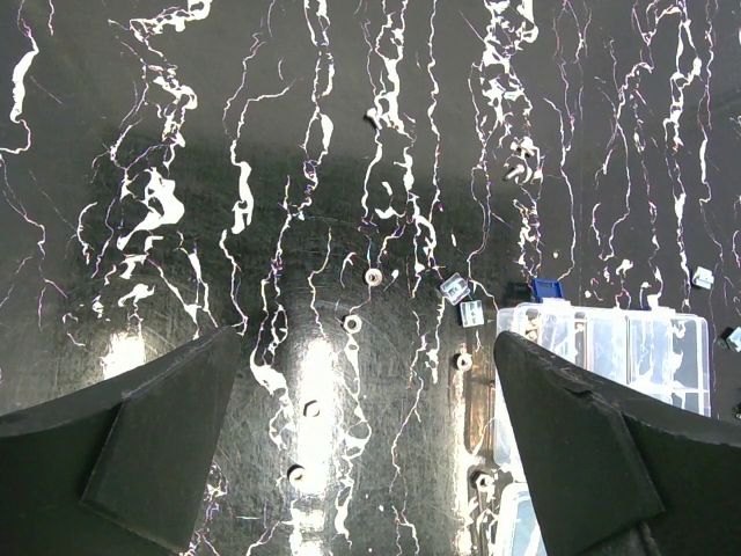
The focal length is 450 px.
Is the washer at (351, 323) further left than the gripper is? Yes or no?
yes

Forward gap along the gripper's axis between gripper tips and the washer at (351, 323) in metres?
about 0.114 m

